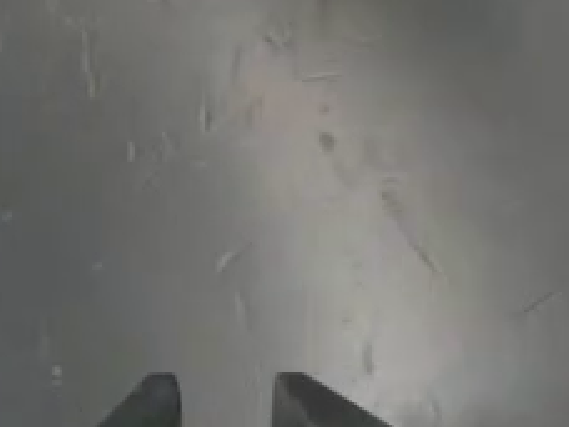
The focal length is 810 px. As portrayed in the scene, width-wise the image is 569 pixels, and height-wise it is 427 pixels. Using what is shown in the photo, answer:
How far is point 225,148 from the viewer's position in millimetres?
194

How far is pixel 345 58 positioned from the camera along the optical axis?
190mm

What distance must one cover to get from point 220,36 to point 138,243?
0.184 feet

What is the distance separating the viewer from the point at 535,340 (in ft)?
0.505

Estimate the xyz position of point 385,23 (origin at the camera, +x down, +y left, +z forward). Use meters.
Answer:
(-0.042, -0.021, 0.189)

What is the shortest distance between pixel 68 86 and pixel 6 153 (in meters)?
0.026

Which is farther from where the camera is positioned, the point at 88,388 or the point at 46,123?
the point at 46,123

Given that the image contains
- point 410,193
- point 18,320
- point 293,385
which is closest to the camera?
point 293,385

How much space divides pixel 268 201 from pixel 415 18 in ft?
0.167

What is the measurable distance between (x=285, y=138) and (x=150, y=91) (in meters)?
0.043

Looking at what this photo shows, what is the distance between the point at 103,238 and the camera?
0.200m

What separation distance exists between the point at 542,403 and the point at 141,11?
0.141 metres

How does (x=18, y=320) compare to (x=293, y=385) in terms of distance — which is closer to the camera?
(x=293, y=385)

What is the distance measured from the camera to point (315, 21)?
0.197m

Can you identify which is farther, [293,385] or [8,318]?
[8,318]

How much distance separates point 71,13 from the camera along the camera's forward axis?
0.230m

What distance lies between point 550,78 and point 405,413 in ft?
0.234

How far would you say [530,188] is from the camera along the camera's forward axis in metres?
0.164

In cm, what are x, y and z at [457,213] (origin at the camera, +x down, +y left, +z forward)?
(0.0, -3.3, 16.8)

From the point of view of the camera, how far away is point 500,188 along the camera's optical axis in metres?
0.167

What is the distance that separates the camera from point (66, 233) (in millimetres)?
204

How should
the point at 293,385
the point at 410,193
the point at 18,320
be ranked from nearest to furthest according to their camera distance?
the point at 293,385 → the point at 410,193 → the point at 18,320

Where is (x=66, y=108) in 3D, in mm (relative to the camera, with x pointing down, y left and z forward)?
(-29, 61, 219)
